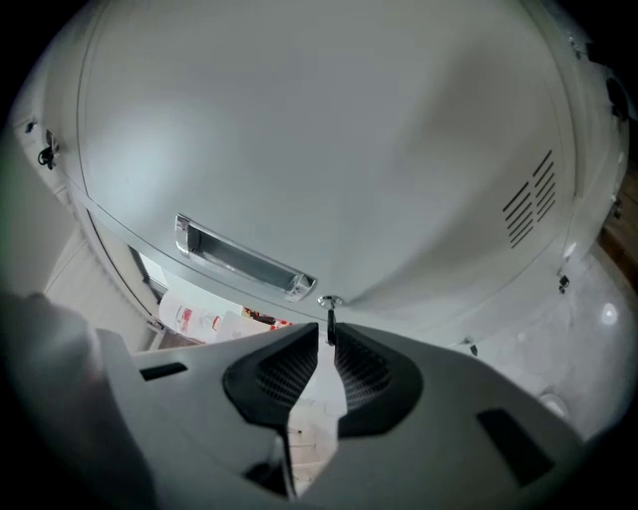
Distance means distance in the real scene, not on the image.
Quick check: how far is pixel <210, 339> from pixel <216, 216>? Reply in plain English.
Answer: The distance from pixel <210, 339> to pixel <216, 216> is 122.4 centimeters.
Please estimate how far pixel <336, 272> lies from the recessed metal handle seen at <239, 257>. Reply in plain English. If something is missing from the image, reply null.
Answer: Taking depth into account, pixel <336, 272> and the recessed metal handle seen at <239, 257> are 7.6 centimeters apart.
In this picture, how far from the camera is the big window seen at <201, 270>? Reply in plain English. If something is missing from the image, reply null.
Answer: null
